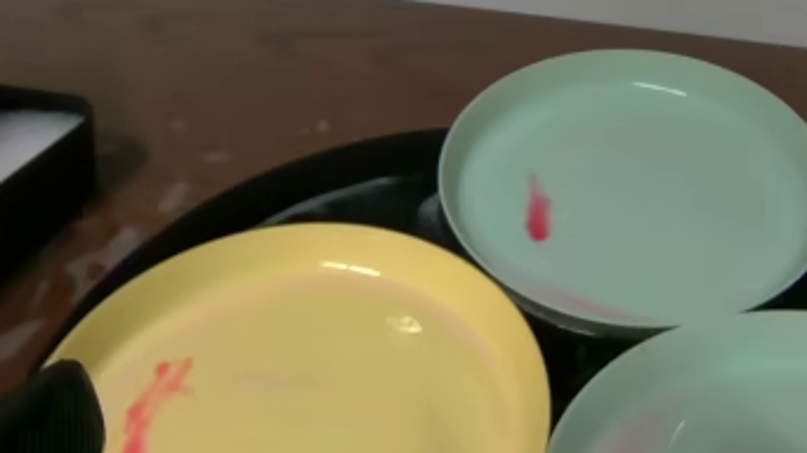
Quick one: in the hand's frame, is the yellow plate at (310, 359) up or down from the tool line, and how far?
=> The gripper should go 136 millimeters down.
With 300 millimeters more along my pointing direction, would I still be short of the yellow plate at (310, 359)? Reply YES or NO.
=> NO
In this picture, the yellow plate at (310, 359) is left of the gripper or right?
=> From what I can see, left.
